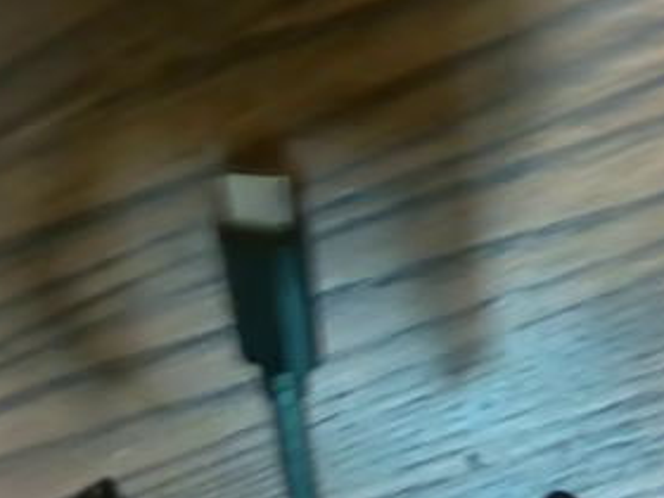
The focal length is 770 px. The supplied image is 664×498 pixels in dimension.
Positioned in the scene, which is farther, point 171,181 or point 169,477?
point 169,477

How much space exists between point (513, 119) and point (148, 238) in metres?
0.049

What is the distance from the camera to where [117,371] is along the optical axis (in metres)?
0.109

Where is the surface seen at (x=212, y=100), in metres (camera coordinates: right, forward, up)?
(-0.014, 0.093, 0.018)

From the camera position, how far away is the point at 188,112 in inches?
3.67

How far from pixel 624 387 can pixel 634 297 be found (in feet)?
0.051

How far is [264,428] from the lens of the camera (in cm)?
11.5

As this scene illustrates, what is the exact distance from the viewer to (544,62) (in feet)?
0.303

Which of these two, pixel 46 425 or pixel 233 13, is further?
pixel 46 425

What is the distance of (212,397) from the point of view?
0.112m

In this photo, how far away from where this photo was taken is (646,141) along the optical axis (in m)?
0.097

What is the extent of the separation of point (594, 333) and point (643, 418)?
0.062ft

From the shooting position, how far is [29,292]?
0.339 ft

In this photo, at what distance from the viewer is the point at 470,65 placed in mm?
92

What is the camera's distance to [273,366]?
0.103 metres

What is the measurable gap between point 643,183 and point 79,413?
0.279ft

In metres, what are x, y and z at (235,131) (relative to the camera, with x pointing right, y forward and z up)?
(-0.012, 0.095, 0.014)

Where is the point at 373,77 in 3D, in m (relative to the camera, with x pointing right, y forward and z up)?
(0.005, 0.092, 0.021)

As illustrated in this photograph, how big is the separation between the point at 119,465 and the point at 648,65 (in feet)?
0.305

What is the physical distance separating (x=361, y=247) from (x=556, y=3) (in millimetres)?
39
